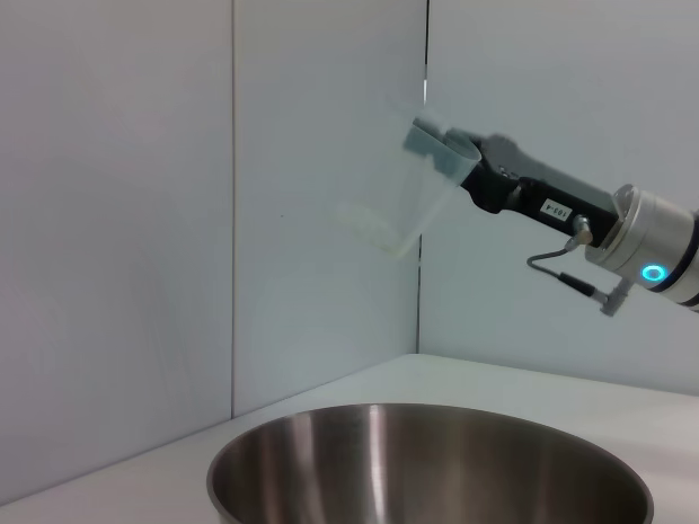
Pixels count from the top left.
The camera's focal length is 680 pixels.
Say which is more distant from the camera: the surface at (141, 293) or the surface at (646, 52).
the surface at (646, 52)
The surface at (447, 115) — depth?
98.5 cm
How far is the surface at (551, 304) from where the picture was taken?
91.3 cm
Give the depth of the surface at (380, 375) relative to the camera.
87.7 cm
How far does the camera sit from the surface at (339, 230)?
83.9 cm
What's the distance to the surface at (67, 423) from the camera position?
53.9 cm
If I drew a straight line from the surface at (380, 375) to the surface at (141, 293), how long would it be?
37.9 cm
